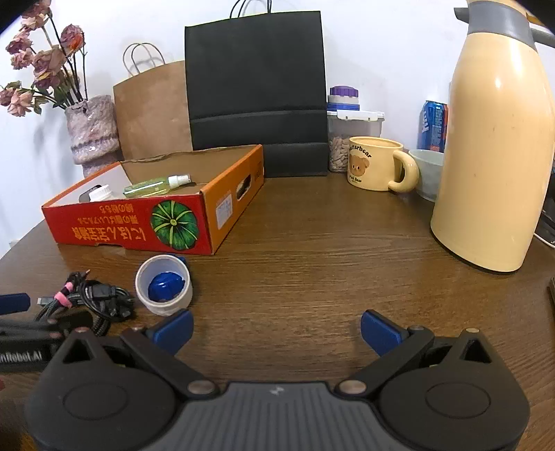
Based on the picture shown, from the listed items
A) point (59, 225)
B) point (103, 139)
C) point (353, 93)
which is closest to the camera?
point (59, 225)

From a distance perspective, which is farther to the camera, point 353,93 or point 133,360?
point 353,93

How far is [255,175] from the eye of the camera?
1.254 feet

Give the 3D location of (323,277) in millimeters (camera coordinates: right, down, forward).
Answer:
(40, 24, 228)

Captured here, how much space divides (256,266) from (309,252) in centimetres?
5.6

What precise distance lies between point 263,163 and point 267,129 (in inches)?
2.87

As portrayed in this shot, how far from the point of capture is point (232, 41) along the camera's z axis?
1.117 feet

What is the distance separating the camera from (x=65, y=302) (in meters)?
0.188

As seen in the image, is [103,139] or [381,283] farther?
[103,139]

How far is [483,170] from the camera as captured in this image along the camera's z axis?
0.177 metres

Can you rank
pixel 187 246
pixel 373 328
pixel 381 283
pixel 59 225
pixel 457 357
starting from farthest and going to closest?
pixel 59 225 → pixel 187 246 → pixel 381 283 → pixel 373 328 → pixel 457 357

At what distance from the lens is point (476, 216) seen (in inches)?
7.85

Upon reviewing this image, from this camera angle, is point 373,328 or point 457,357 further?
point 373,328

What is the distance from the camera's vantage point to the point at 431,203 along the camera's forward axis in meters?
0.354

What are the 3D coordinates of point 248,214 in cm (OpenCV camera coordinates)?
(-4.0, -4.8, 34.3)

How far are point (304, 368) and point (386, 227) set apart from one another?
210mm

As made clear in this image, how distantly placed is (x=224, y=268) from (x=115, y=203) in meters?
0.148

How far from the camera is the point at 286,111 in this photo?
1.340 ft

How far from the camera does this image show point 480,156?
0.175 meters

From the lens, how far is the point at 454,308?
0.591ft

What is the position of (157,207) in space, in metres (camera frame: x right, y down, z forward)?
(-0.122, -0.044, 0.238)

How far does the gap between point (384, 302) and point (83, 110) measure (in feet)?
2.134

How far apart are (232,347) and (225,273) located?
8.4cm
